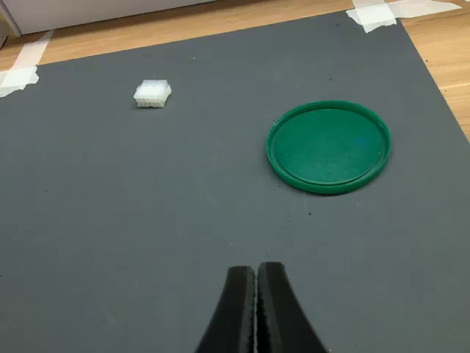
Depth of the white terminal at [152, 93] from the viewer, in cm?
39.0 cm

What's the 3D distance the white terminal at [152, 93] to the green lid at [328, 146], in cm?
16.5 cm

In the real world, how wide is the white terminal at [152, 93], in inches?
1.2 in

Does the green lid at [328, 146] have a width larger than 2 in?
yes

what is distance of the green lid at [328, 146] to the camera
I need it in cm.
31.7 cm

